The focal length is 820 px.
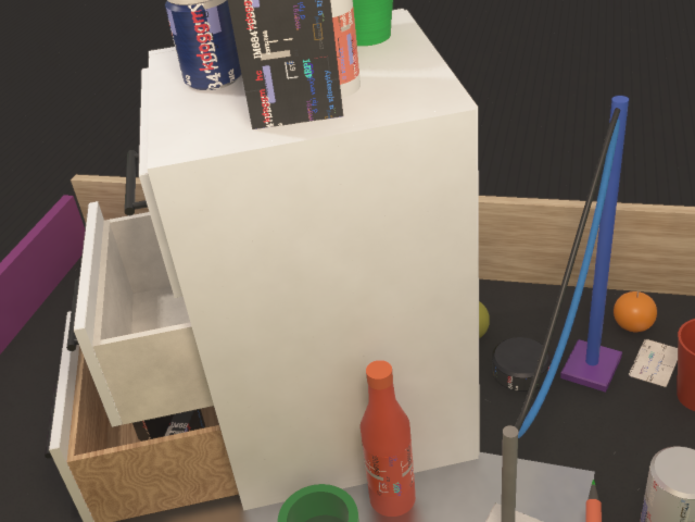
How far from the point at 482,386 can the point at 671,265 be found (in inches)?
15.91

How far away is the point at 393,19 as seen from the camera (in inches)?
39.66

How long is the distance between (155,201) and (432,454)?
0.51 m

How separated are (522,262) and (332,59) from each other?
2.459 feet

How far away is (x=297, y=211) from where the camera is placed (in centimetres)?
82.6

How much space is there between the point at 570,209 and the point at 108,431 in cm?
79.6

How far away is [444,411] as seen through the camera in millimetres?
1040

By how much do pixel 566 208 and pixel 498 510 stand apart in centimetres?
53.4

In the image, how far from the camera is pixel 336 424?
101.6 centimetres

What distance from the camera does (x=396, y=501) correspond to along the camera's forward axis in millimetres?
1030

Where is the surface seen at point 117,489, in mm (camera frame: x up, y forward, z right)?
(-288, 1038, -289)

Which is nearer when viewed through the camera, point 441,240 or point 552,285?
point 441,240

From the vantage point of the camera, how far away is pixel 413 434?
105.4 cm

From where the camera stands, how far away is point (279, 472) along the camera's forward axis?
3.437 ft

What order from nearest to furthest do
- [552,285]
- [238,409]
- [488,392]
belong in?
1. [238,409]
2. [488,392]
3. [552,285]

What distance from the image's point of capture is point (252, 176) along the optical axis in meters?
0.79

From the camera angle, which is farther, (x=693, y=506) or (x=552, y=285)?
(x=552, y=285)

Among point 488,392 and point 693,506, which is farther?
point 488,392

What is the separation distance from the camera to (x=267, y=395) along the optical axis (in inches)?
38.01

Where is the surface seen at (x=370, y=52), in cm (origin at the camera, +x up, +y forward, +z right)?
(23.5, 93.3, 2.6)

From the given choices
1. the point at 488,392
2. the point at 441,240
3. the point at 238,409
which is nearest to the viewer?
the point at 441,240

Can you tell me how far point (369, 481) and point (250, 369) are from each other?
8.80 inches

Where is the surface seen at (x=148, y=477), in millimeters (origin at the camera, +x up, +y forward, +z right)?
(-272, 1035, -250)
